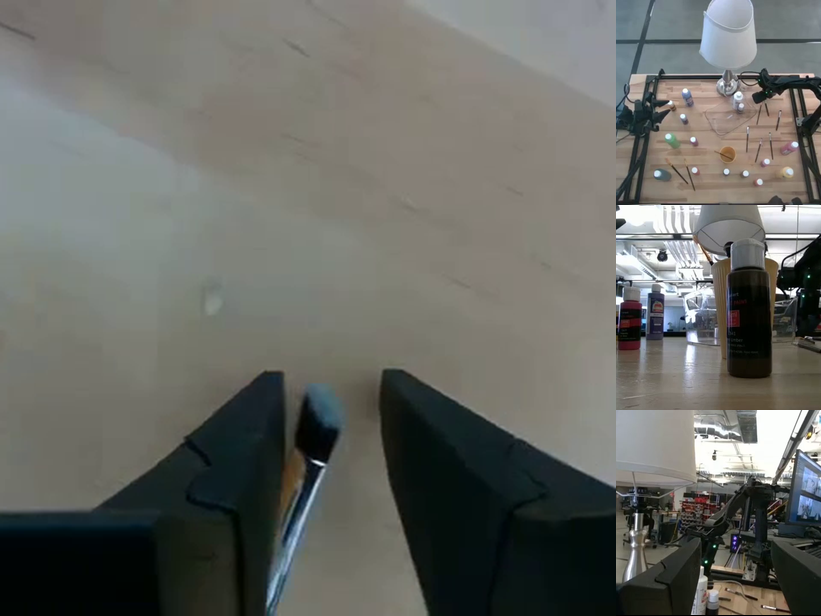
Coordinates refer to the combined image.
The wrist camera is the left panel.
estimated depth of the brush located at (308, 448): 11.0 cm
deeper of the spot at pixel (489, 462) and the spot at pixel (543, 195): the spot at pixel (543, 195)
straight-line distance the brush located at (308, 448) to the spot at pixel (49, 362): 5.2 cm
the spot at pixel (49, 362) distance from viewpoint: 10.3 cm
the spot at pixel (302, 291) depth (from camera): 10.7 cm
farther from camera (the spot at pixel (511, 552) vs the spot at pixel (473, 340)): the spot at pixel (473, 340)
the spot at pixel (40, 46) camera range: 9.6 cm
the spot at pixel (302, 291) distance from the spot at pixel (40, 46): 6.4 cm
